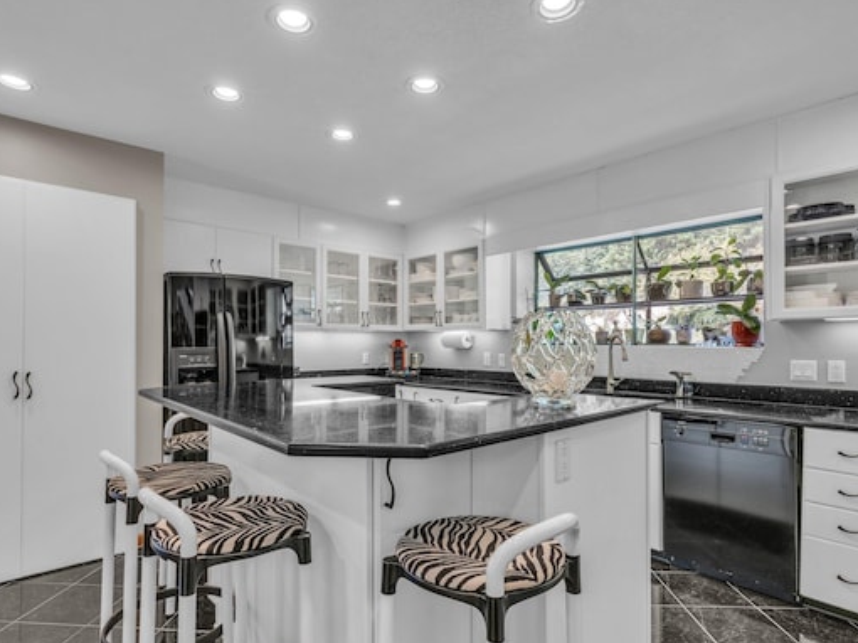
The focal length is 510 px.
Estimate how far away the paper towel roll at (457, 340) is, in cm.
499.2
